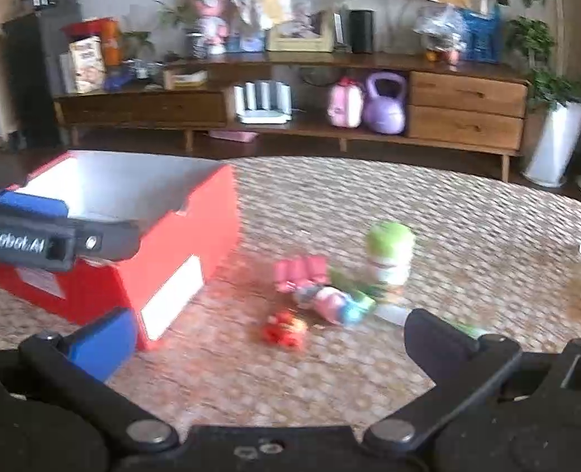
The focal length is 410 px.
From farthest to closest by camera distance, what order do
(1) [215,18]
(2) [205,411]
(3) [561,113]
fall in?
(1) [215,18] > (3) [561,113] > (2) [205,411]

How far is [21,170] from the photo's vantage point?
194.0 centimetres

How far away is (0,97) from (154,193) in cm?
255.9

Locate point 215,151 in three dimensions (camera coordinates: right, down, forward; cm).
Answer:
(-35.6, -40.4, 192.6)

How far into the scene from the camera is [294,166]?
672 millimetres

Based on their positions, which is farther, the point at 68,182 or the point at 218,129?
the point at 218,129

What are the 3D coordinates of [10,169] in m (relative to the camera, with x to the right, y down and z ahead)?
(-1.609, -0.366, 1.968)

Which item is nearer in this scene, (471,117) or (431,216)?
(431,216)

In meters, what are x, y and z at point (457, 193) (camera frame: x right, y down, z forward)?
(0.246, -0.061, 0.573)

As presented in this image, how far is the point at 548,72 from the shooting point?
1328 millimetres

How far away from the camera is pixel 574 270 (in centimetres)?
40.9

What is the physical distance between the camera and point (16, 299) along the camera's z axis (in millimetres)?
400

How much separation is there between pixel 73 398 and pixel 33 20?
2.468 meters

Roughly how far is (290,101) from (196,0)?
68.9 cm

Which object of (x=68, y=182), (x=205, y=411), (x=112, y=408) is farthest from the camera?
(x=68, y=182)

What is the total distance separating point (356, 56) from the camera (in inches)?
64.06

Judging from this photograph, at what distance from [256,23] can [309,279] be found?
165.7cm

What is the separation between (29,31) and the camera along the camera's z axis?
1.770 meters

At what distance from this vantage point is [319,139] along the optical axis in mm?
1965

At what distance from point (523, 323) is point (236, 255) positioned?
31.8cm

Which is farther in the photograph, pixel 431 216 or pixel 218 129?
pixel 218 129

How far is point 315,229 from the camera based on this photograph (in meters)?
0.510

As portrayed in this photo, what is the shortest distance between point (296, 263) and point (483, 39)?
1631mm
